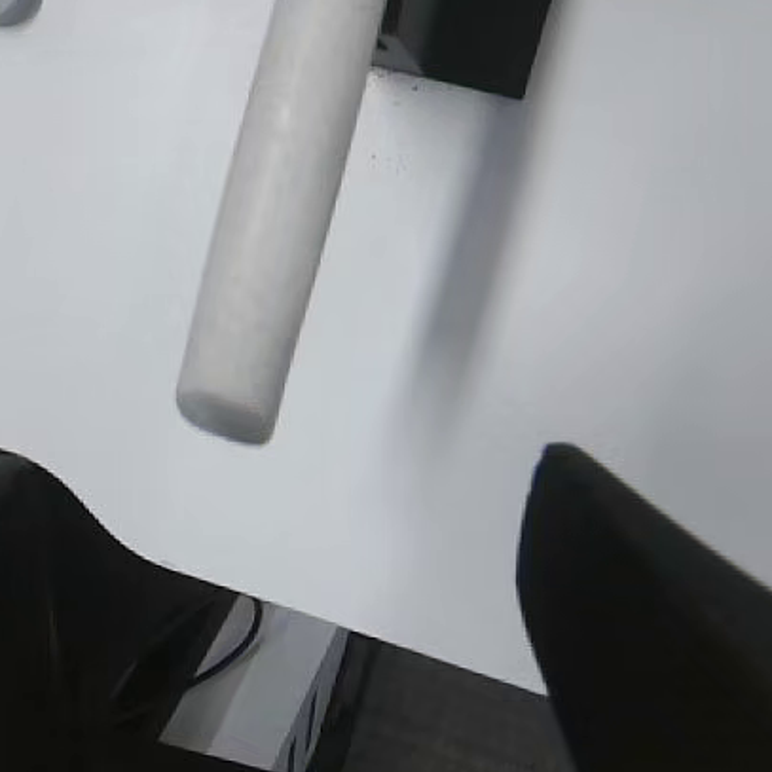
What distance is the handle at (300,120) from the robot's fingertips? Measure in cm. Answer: 6.9
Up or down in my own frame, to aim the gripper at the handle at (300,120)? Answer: up
